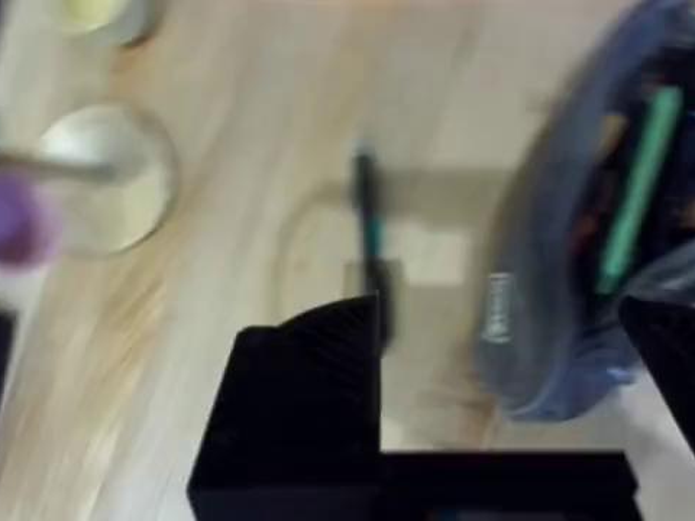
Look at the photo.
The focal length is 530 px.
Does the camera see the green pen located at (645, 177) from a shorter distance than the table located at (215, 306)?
Yep
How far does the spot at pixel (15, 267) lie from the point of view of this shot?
Maybe 28.7 cm.
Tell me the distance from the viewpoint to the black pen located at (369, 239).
I'd say 33.1 cm.
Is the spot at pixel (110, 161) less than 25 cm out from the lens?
Nope
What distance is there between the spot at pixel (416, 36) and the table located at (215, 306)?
roughly 21.7 cm
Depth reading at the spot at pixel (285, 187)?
Estimated at 34.8 cm.
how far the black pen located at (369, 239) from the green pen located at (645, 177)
They're about 15.8 cm apart.
